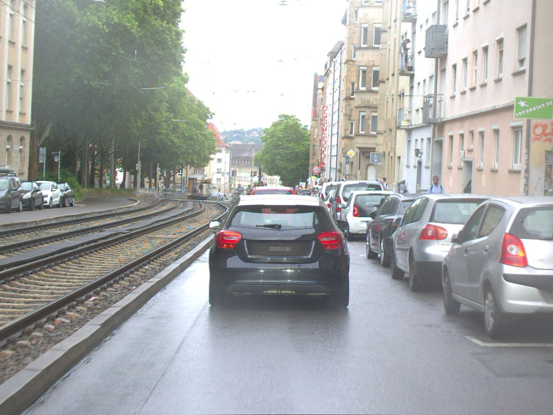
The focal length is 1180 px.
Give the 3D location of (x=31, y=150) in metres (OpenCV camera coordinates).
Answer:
(-15.77, -3.67, 76.50)

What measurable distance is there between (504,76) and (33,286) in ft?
74.9

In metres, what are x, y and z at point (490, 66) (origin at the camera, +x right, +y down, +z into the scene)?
(7.19, -4.72, 39.76)

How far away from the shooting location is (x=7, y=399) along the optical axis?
753 cm

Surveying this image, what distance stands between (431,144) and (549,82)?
24.5 metres

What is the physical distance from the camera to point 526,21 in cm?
3378

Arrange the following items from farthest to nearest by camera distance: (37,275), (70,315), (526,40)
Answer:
(526,40) > (37,275) > (70,315)

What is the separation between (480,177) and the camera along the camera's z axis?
138 feet

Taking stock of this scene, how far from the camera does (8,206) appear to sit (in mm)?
49980

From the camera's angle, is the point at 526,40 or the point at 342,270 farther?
the point at 526,40

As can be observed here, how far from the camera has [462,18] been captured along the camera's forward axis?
46643mm

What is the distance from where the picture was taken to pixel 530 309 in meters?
11.8

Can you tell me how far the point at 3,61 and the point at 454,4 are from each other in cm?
2902

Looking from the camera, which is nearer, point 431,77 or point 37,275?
point 37,275

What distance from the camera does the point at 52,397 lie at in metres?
8.45

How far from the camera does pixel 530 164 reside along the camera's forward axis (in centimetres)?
3269

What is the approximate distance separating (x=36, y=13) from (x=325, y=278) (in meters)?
65.4

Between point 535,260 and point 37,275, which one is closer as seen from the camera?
point 535,260

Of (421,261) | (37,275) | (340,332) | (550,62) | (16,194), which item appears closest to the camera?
(340,332)

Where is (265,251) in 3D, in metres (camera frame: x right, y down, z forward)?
(-0.12, 0.52, 13.80)

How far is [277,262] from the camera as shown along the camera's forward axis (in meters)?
13.9

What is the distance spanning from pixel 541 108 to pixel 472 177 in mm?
14906

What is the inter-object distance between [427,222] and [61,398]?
32.4ft
